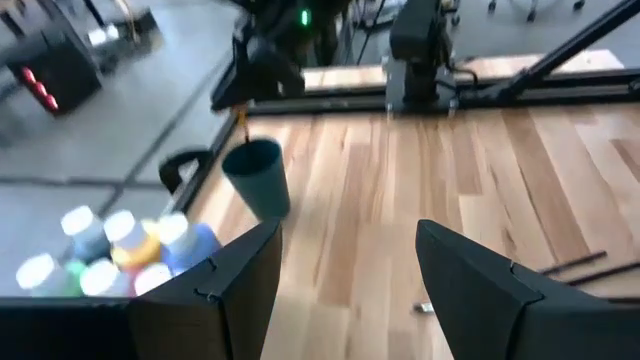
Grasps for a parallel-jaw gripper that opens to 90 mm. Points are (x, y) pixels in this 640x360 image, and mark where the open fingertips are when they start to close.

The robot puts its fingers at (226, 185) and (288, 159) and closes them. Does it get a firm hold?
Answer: Yes

